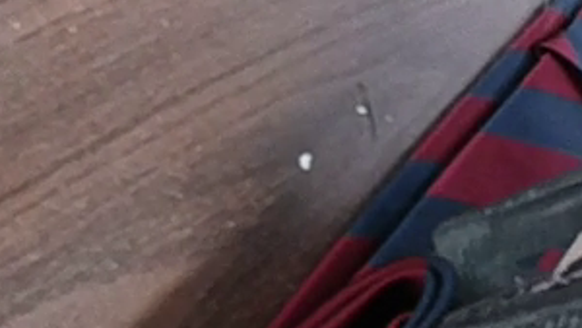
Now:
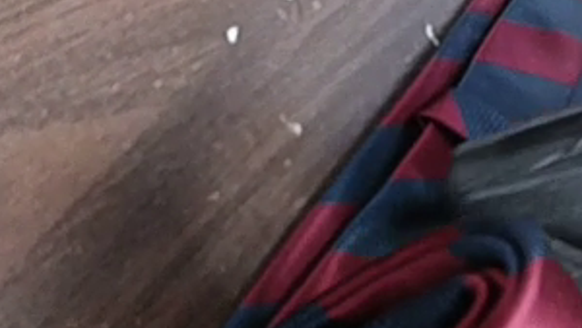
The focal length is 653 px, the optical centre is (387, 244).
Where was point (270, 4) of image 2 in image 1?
[343, 123]
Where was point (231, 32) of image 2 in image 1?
[304, 158]
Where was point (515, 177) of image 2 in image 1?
moved
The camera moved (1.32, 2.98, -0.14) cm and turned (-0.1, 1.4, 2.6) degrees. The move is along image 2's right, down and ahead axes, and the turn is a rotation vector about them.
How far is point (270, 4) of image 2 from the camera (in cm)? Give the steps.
Match in image 1: (343, 123)
Lens distortion: too large to triangulate
Depth ≈ 14.6 cm
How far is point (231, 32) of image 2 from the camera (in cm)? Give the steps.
Match in image 1: (304, 158)
Lens distortion: too large to triangulate
Depth ≈ 13.8 cm
